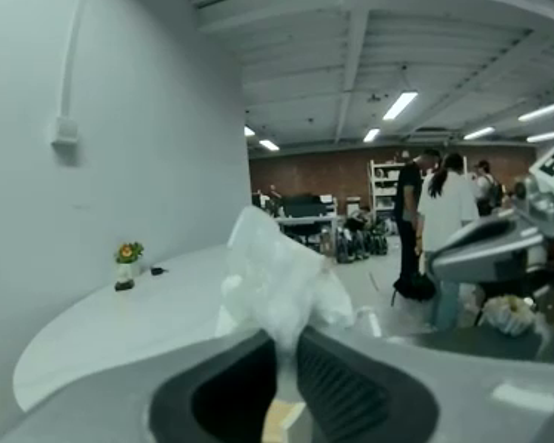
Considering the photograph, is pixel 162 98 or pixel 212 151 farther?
pixel 212 151

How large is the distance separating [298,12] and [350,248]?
3.338 metres

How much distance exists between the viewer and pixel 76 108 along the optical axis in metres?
0.594

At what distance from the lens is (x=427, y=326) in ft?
5.526

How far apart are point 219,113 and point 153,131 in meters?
0.866

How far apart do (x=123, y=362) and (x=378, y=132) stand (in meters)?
5.247

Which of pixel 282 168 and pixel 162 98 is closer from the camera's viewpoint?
pixel 162 98

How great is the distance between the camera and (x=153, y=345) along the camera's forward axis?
41.7 cm

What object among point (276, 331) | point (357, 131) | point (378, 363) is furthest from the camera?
point (357, 131)

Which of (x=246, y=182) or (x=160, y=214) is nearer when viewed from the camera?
(x=160, y=214)

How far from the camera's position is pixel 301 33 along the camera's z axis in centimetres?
179.3

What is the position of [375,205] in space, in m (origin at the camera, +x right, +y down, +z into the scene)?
(2.299, -0.376, 4.964)

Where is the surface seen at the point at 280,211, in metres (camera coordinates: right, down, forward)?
(0.071, -0.196, 4.189)

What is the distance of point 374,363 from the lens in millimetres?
66

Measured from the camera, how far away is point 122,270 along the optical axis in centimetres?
71.4

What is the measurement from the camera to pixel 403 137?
4.533m

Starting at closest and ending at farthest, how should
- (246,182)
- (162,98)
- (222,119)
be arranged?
(162,98)
(222,119)
(246,182)

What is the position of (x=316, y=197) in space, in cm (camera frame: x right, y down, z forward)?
(75.9, -45.8, 425.4)

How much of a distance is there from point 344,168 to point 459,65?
2.941 meters

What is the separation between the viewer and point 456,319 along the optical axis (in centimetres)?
165.2

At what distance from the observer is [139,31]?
2.702ft

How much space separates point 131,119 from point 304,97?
299.9 cm

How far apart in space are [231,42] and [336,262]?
337.7 cm
